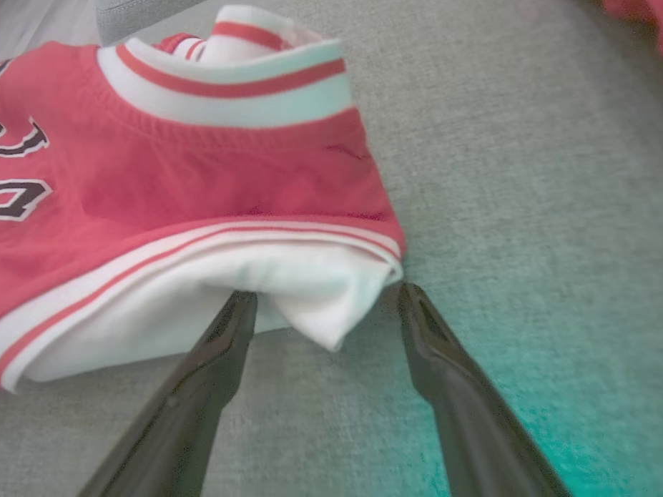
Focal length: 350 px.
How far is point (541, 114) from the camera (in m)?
0.119
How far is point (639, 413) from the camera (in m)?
0.082
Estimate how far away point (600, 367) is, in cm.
8.7
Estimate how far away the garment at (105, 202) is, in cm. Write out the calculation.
Actual size ~ 10.3 cm
Endpoints: (75, 47), (137, 359)
Size in pixels = sqrt((137 - 75)**2 + (359 - 47)**2) = 318 px
Depth = focal length * actual size / size in pixels = 350 * 10.3 / 318 = 11.3 cm
